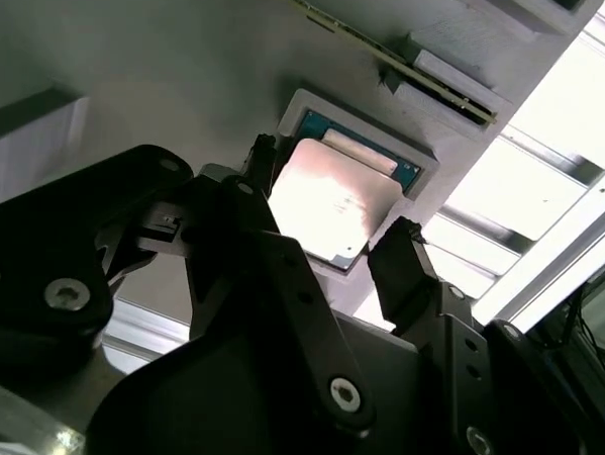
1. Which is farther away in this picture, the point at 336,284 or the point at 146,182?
point at 336,284
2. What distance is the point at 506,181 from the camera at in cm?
16.5
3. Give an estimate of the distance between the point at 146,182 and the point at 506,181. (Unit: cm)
14.1
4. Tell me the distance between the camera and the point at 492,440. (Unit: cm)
6.8
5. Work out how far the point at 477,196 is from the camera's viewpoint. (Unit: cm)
17.0
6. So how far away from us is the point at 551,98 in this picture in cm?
14.7
